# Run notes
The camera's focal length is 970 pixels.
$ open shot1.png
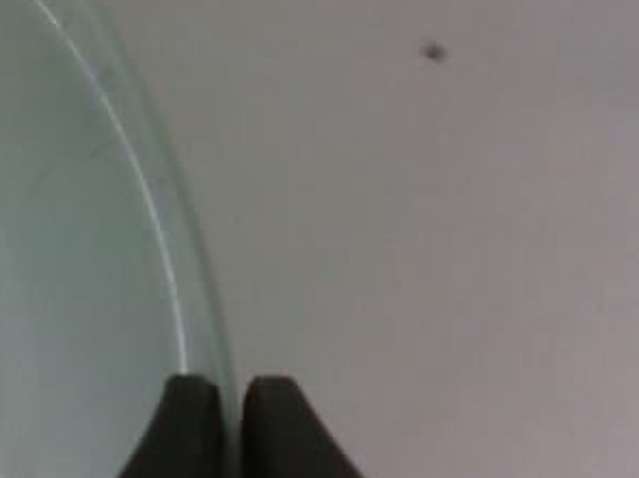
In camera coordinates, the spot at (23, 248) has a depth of 13 centimeters.
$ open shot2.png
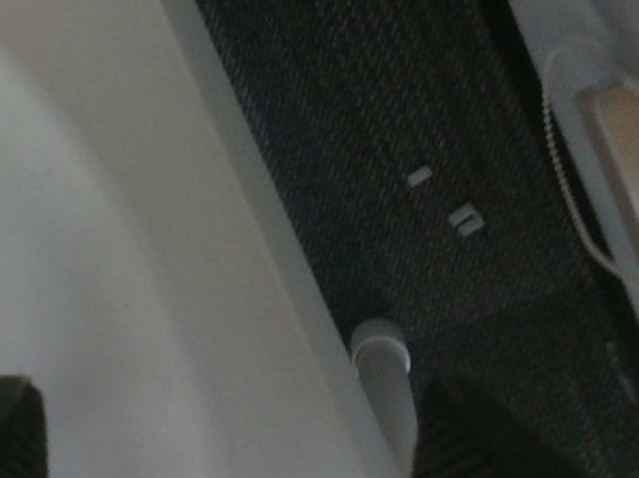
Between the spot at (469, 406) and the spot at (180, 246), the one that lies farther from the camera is the spot at (180, 246).
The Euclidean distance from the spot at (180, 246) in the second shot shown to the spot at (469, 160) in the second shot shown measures 72 centimeters.
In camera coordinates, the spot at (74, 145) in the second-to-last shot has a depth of 13 centimeters.
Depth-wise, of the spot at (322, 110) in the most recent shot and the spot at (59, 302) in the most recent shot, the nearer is the spot at (59, 302) in the most recent shot.
